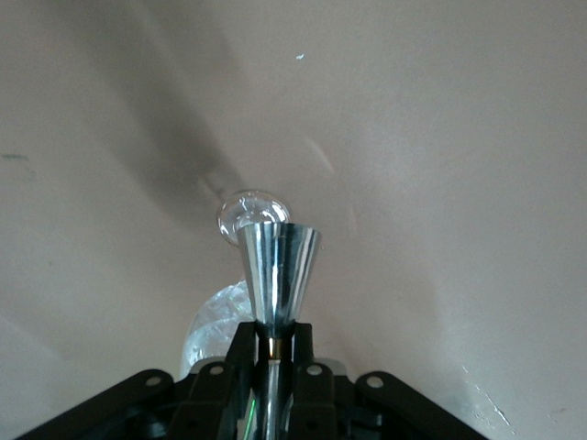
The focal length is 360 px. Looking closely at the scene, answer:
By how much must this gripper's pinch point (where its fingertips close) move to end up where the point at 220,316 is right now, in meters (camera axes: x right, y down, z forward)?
(-0.042, 0.002, 0.082)

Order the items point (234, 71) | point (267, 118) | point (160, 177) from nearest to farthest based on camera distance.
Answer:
point (234, 71) < point (267, 118) < point (160, 177)

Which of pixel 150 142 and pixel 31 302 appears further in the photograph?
pixel 31 302

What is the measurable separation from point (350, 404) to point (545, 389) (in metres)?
0.643

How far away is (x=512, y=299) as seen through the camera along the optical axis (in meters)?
0.433

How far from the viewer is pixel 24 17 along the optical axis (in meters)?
0.234

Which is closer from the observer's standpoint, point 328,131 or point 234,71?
point 234,71

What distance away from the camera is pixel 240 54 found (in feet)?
0.834

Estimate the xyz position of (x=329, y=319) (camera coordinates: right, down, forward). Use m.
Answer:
(0.041, 0.118, 0.438)

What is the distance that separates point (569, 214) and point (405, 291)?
0.182 metres

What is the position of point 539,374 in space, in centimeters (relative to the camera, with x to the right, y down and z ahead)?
(37.7, 23.3, 54.5)

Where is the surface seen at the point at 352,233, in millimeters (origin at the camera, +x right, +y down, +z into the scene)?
(56, 9, 358)

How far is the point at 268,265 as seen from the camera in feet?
0.505

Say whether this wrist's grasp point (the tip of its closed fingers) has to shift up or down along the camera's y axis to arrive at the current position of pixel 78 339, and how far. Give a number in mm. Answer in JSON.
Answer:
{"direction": "down", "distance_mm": 81}

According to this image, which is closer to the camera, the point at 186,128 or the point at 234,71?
the point at 234,71

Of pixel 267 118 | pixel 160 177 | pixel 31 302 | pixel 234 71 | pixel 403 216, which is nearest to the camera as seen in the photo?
pixel 234 71

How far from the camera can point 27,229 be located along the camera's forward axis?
0.334m

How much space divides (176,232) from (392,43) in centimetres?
24.9

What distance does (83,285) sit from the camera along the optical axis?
1.252 ft

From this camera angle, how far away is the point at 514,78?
27.4 cm

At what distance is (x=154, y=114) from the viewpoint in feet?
0.906

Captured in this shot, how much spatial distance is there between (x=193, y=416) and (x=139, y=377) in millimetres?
33

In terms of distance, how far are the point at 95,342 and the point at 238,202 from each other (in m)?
0.283

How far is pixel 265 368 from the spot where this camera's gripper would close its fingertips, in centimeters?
1.9

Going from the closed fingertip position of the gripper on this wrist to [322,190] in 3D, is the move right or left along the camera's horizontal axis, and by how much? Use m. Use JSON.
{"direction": "right", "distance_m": 0.034}

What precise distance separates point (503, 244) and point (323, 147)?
0.754ft

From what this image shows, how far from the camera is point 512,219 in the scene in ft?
1.172
